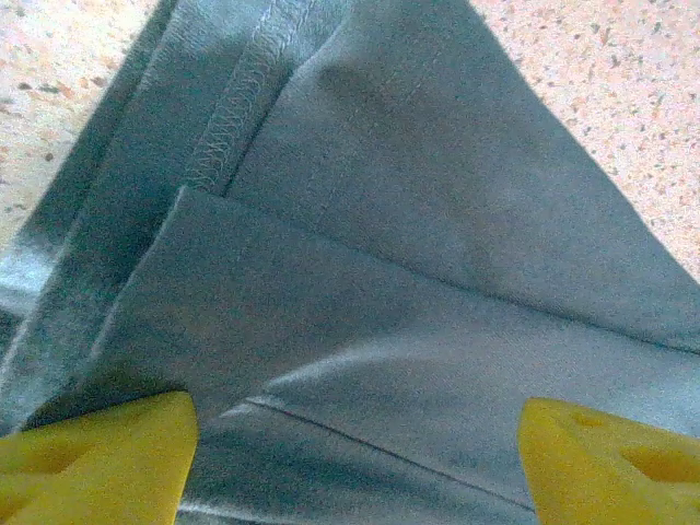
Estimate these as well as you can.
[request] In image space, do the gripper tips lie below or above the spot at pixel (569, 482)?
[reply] above
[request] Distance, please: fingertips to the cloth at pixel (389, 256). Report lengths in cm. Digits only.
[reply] 4.5
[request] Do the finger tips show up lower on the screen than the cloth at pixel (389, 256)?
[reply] yes
